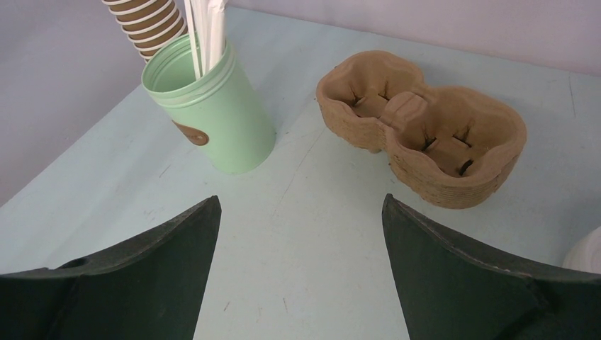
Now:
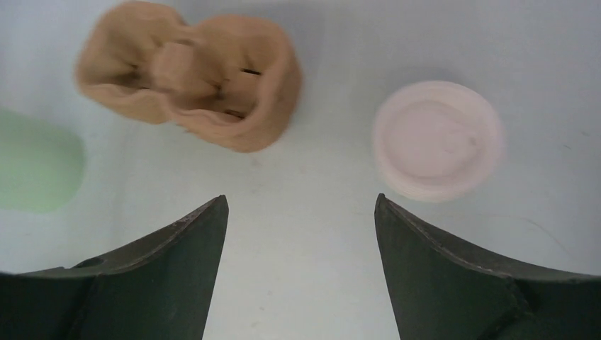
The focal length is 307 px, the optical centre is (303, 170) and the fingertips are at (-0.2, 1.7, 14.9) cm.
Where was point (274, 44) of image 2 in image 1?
[513, 128]
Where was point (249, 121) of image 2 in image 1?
[465, 180]
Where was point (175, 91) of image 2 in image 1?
[398, 129]
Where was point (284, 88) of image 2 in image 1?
[506, 167]
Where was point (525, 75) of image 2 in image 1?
out of view
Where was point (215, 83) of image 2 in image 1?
[426, 137]
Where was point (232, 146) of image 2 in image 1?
[431, 194]
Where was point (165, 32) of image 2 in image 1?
[403, 83]
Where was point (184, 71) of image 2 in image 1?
[413, 118]
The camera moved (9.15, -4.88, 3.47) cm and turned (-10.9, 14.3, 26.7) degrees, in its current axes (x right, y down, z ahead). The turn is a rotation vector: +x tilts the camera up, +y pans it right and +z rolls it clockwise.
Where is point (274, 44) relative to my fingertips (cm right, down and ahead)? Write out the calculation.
Same point in image 1: (513, 128)
Lens distortion: small
Without the rotation = (513, 128) rotated by (10.9, -14.3, -26.7) degrees = (377, 6)
Parallax in x = 377 - 274 = 103 px
Pixels from centre = 377 - 303 = 74 px
Depth = (focal length * move right - pixels from centre * move ahead) / parallax = (307 * 9.15 - 74 * 3.47) / 103 = (2809.05 - 256.78) / 103 = 2552.27 / 103 = 24.8 cm
Right of the camera = (x - centre x) * depth / focal length = (274 - 303) * 24.8 / 307 = -2.3 cm
Down from the camera = (y - centre y) * depth / focal length = (44 - 170) * 24.8 / 307 = -10.2 cm
From the fingertips = (right, down, depth) - fingertips = (-2.3, -10.2, 24.8) - (-0.2, 1.7, 14.9) = (-2.1, -11.9, 9.9) cm
Between the fingers? no
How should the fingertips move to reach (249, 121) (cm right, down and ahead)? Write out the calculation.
Same point in image 1: (465, 180)
Lens distortion: small
Without the rotation = (465, 180) rotated by (10.9, -14.3, -26.7) degrees = (358, 72)
Parallax in x = 358 - 249 = 109 px
Pixels from centre = 358 - 303 = 55 px
Depth = (focal length * move right - pixels from centre * move ahead) / parallax = (307 * 9.15 - 55 * 3.47) / 109 = (2809.05 - 190.85) / 109 = 2618.2 / 109 = 24.0 cm
Right of the camera = (x - centre x) * depth / focal length = (249 - 303) * 24.0 / 307 = -4.2 cm
Down from the camera = (y - centre y) * depth / focal length = (121 - 170) * 24.0 / 307 = -3.8 cm
From the fingertips = (right, down, depth) - fingertips = (-4.2, -3.8, 24.0) - (-0.2, 1.7, 14.9) = (-4.0, -5.5, 9.1) cm
Between the fingers? no
